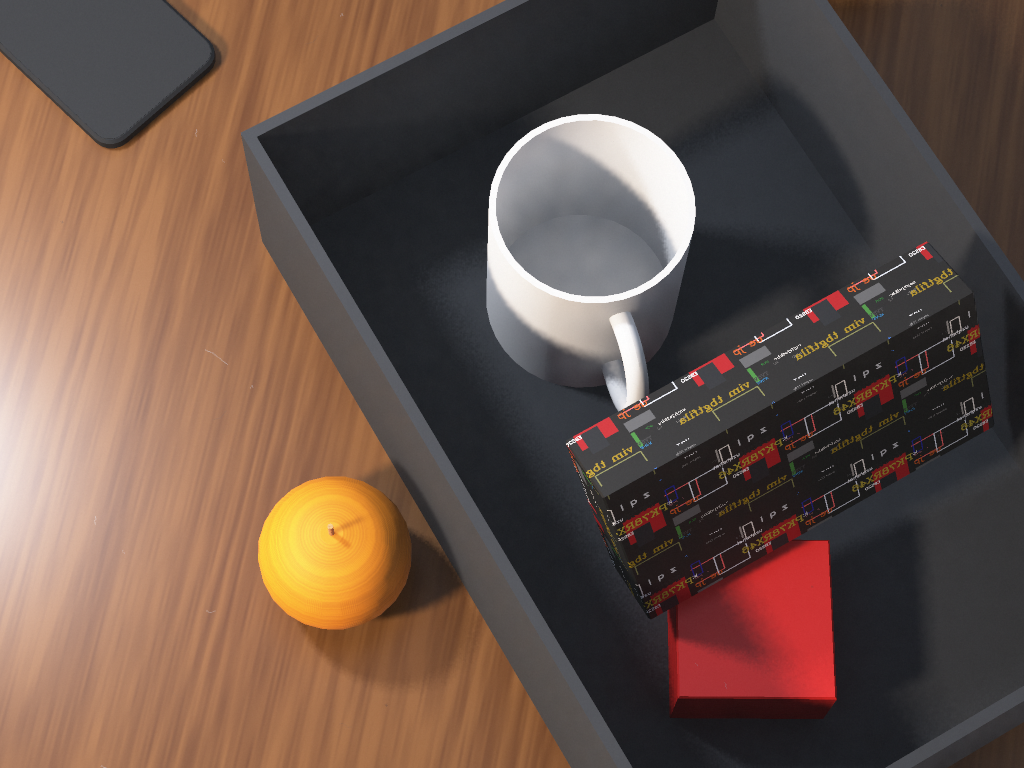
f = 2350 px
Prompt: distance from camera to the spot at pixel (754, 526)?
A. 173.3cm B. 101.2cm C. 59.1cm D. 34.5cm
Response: B. 101.2cm

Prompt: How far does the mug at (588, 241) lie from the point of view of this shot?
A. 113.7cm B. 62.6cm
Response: A. 113.7cm

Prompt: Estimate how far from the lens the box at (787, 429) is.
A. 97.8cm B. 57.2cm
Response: A. 97.8cm

